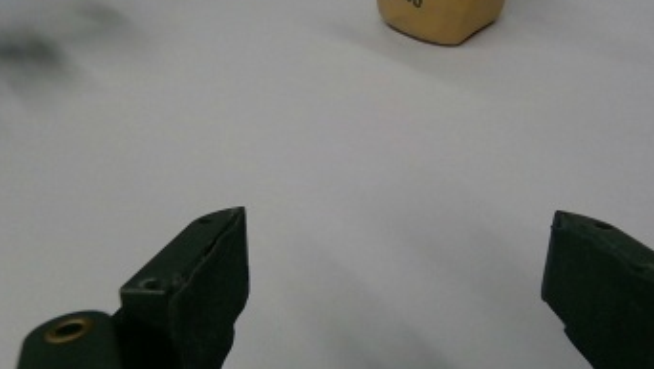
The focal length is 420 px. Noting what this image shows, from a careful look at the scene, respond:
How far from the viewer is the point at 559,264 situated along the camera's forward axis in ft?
0.283

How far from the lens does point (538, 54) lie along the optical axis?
0.242 metres

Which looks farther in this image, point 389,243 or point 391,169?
point 391,169

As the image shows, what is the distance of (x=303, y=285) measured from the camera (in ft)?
0.545

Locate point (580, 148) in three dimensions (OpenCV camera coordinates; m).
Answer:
(0.118, -0.017, 0.187)

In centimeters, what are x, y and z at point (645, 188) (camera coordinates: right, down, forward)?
(13.3, 0.1, 16.4)

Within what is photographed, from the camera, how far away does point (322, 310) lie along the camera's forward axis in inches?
6.18

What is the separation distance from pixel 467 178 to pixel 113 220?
175 millimetres

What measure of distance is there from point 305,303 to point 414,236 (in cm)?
5.2

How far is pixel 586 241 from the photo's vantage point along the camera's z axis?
0.078 meters

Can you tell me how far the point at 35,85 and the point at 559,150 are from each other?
0.374m

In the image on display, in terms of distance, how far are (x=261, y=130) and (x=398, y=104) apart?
8.0cm

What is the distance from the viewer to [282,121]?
0.244 m

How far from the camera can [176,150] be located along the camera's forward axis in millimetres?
245

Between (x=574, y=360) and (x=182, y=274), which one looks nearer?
(x=182, y=274)

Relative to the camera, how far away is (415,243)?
16.9 centimetres
